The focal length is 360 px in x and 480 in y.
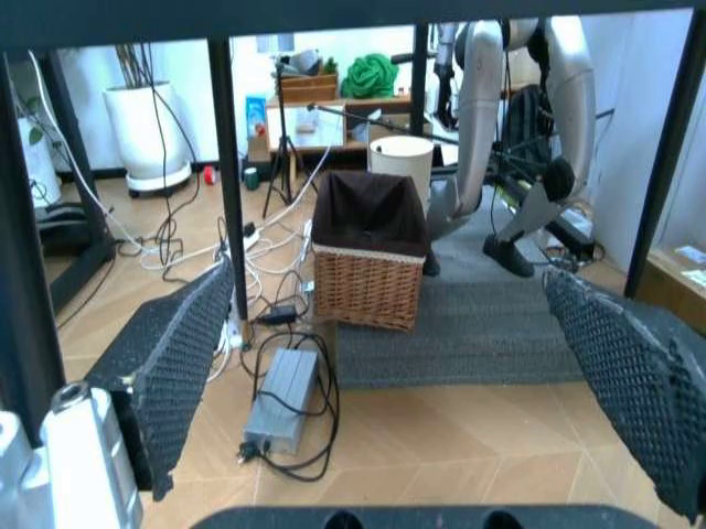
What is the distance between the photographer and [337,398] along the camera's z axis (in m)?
1.020

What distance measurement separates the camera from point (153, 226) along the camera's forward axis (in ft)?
6.464

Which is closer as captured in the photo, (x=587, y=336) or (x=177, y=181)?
(x=587, y=336)

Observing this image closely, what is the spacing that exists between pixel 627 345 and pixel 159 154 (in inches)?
98.66

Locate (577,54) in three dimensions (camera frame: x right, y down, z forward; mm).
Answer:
(603, -415, 942)

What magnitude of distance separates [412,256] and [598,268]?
3.341 ft

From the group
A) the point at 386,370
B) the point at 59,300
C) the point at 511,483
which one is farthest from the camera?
the point at 59,300

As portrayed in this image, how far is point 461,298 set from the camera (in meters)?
1.153

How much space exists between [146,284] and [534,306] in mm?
1510

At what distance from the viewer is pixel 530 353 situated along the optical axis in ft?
3.303

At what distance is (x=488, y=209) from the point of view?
1648 millimetres

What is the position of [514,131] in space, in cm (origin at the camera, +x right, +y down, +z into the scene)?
(100.4, -60.3, 217.9)

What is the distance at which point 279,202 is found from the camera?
6.996 feet

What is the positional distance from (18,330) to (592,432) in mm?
1129

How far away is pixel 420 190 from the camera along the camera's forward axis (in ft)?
4.517

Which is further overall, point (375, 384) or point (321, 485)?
point (375, 384)

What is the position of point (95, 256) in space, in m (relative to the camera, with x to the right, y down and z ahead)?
(-1.165, -0.021, 1.604)

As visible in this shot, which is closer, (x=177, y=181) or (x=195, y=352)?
(x=195, y=352)

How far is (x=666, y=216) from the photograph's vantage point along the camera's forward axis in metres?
1.251

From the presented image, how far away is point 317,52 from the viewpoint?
218.2 centimetres

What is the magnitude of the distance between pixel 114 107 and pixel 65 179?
2.650 ft

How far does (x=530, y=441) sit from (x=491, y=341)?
8.34 inches

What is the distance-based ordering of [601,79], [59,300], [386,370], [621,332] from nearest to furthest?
[621,332], [386,370], [59,300], [601,79]
